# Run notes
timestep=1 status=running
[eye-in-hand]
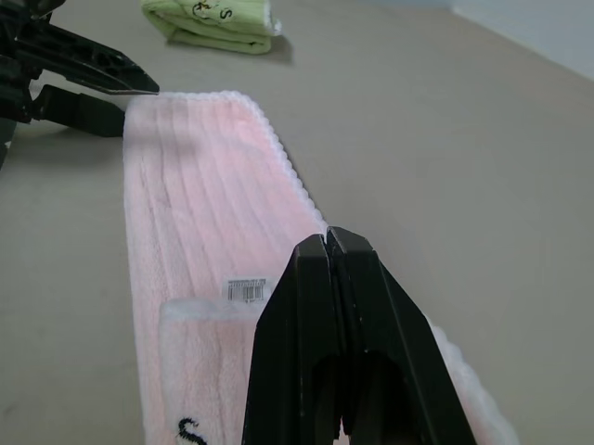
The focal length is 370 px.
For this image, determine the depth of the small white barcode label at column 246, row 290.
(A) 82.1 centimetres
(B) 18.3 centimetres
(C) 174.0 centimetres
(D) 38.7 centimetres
B

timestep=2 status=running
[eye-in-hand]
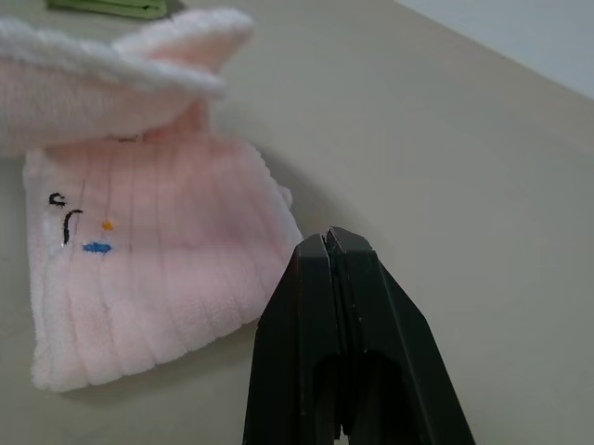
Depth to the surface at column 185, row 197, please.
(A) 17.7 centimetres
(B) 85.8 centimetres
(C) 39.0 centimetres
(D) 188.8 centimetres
A

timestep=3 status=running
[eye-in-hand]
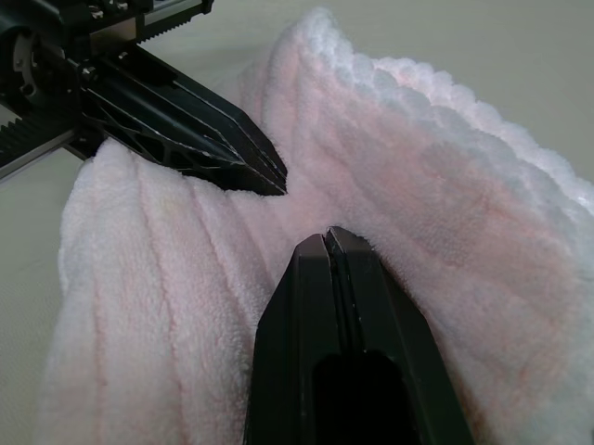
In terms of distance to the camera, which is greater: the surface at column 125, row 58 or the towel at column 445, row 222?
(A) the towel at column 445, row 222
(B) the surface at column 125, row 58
B

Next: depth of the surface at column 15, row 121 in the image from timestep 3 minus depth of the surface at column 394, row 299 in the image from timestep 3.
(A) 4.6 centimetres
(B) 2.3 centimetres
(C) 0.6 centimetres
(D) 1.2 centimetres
A

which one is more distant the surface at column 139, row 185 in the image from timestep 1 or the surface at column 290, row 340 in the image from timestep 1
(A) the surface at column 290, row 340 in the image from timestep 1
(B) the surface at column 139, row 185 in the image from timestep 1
B

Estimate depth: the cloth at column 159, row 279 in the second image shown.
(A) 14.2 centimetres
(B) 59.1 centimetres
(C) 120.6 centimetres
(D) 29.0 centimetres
A

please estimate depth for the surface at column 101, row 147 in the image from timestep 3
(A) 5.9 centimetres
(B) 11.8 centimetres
B

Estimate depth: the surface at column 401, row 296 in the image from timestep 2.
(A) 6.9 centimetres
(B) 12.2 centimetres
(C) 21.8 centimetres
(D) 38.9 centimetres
A

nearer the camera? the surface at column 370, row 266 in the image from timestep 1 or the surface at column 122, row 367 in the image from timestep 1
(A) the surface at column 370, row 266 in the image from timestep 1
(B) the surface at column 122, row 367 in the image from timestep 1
A

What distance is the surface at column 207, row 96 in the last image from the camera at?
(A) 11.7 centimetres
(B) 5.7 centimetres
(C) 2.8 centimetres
A

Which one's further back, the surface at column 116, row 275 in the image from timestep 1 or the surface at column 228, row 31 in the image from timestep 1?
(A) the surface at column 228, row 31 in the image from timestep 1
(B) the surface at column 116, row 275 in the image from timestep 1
A

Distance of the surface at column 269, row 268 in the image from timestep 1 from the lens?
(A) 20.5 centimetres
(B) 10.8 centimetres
A

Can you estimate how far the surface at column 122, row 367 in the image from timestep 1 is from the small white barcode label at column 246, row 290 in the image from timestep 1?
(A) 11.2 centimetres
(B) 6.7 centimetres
B

